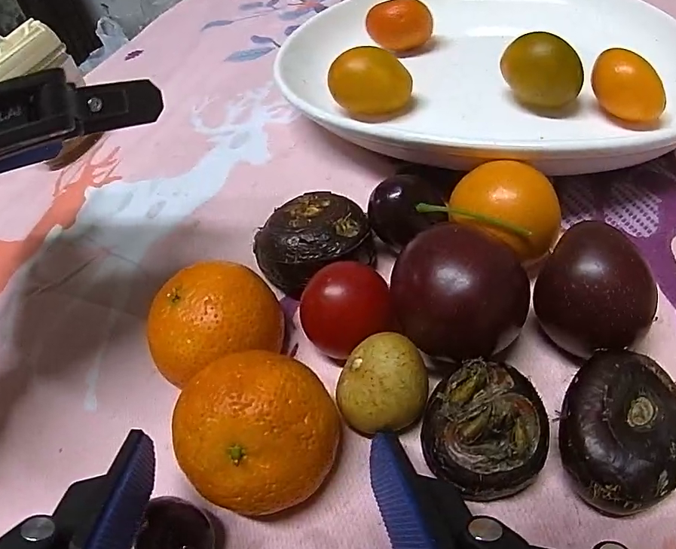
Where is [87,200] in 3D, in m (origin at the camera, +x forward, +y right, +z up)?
(0.271, -0.162, 0.052)

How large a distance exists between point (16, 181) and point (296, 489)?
0.403 m

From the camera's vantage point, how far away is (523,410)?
105mm

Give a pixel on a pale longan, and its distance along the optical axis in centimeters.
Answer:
(382, 383), 11.6 centimeters

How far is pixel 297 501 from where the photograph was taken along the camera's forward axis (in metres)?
0.107

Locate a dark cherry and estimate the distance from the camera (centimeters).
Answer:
(175, 544), 9.9 centimeters

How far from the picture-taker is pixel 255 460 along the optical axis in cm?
10.1

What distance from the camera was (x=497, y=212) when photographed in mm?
139

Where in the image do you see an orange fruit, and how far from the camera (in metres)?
(506, 205), 0.138 metres

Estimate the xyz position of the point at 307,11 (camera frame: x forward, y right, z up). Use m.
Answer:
(0.405, -0.020, 0.260)

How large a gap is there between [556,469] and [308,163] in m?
0.176

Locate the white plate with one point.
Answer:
(487,141)

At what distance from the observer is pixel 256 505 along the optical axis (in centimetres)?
10.3

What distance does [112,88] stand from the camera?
145mm

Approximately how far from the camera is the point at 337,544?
10.7 cm

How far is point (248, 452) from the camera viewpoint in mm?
101

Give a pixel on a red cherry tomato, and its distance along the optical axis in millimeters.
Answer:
(346, 308), 133 millimeters

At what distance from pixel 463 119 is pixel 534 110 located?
38mm

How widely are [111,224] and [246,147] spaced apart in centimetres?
8.9

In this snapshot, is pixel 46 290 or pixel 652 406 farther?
pixel 46 290

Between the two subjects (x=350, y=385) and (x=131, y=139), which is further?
(x=131, y=139)

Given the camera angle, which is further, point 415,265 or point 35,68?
point 35,68
